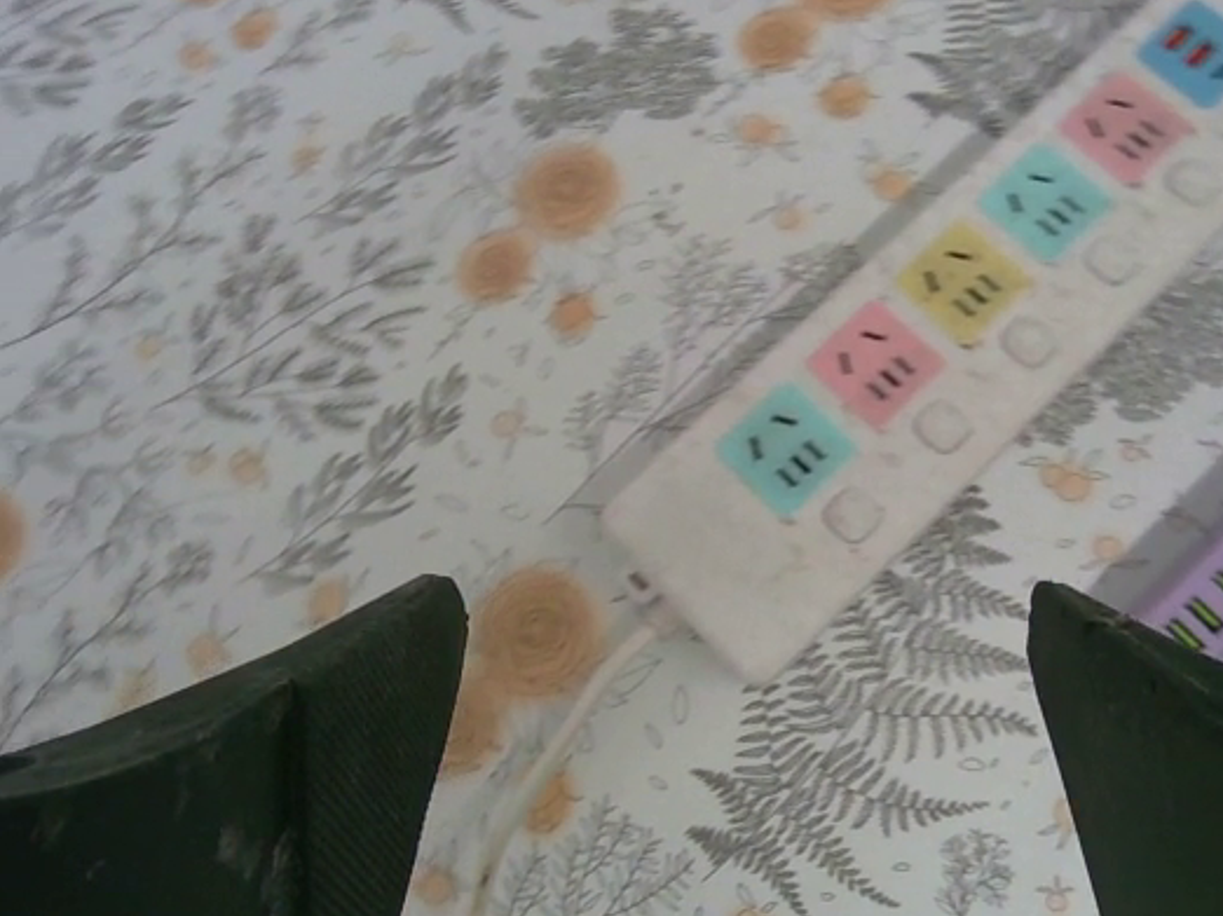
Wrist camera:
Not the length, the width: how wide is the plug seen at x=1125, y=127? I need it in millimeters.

35mm, roughly.

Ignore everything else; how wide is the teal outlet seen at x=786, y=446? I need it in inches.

1.3in or so.

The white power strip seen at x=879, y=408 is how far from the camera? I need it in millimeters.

About 303mm.

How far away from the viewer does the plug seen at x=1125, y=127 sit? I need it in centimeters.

32.1cm or so.

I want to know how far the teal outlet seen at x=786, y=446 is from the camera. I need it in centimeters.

Around 30.2cm.

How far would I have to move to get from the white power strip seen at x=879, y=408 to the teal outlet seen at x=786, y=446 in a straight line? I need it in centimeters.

About 3.3cm apart.

